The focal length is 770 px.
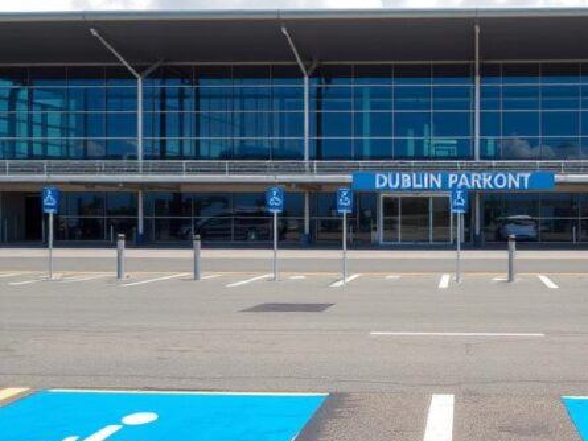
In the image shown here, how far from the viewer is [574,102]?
41.7 m

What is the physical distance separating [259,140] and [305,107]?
3322 millimetres

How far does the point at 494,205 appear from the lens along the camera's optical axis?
4164 cm

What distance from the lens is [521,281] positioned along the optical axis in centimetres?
1961

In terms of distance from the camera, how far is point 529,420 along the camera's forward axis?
18.9ft

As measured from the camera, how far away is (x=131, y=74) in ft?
156

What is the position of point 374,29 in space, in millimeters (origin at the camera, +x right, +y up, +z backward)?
(4070, 9566, -38589)

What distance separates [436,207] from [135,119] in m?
18.4

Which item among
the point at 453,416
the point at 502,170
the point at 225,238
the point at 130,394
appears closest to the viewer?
the point at 453,416

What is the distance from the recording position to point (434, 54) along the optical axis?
42.0 metres

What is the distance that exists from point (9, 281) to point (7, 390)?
49.3 feet

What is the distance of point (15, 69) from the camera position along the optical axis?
49.2m

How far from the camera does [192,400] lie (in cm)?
689

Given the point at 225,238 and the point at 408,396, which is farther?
the point at 225,238

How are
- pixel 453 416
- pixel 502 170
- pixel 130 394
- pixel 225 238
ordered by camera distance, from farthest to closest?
1. pixel 225 238
2. pixel 502 170
3. pixel 130 394
4. pixel 453 416

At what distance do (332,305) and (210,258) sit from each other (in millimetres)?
18323

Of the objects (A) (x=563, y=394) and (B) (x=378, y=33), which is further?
(B) (x=378, y=33)

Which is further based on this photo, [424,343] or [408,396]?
[424,343]

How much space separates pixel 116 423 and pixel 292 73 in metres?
40.3

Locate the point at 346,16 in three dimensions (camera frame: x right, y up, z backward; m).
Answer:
(2.58, 9.79, -37.16)

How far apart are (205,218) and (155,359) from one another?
1451 inches

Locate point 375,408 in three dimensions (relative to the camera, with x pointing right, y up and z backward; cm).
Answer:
(68, -155, -632)

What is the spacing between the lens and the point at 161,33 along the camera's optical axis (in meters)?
41.0
